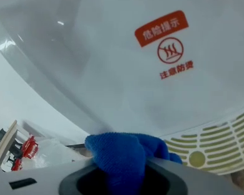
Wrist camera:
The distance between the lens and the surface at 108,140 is 7 centimetres.
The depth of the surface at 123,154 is 7 centimetres.
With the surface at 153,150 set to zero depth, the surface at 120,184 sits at -4 centimetres.
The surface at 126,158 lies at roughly 7 centimetres from the camera.
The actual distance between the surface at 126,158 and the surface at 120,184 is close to 2 centimetres.
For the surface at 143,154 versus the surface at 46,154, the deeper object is the surface at 46,154.
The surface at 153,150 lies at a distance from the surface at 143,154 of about 3 centimetres.
